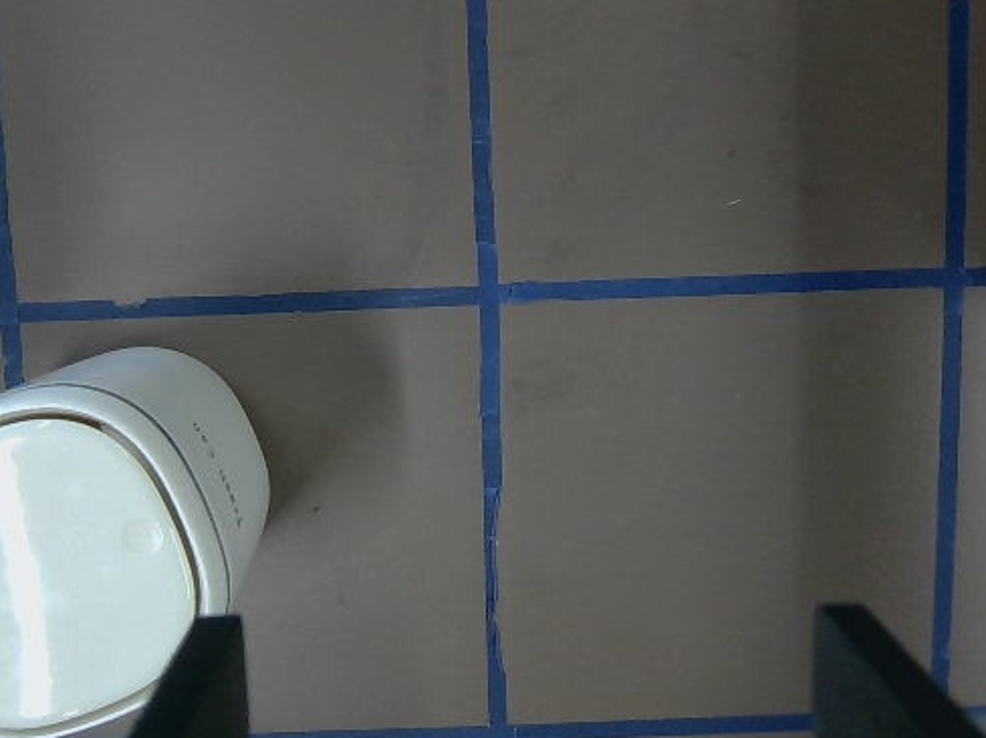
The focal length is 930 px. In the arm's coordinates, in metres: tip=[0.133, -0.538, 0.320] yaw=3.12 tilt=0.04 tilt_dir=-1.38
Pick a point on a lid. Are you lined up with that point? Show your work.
Lid: pixel (31, 563)
Where the gripper would land: (484, 370)
Error right in the picture ≈ -0.173 m
Error up in the picture ≈ -0.052 m
Picture right, in the arm's axes = (cos(yaw), sin(yaw)) = (cos(3.12), sin(3.12)) = (-1.000, 0.022)
Picture up, in the arm's axes = (-sin(yaw), cos(yaw)) = (-0.022, -1.000)
Move = error right × picture right + error up × picture up = -0.173 × (-1.000, 0.022) + (-0.052) × (-0.022, -1.000) = (0.174, 0.048) m
Target = tip + move = (0.133, -0.538) + (0.174, 0.048) = (0.307, -0.490) m
Distance to move = √(0.174² + 0.048²) = 0.180 m
Lined up (within 0.02 m)? 0.180 ≥ 0.02, so no
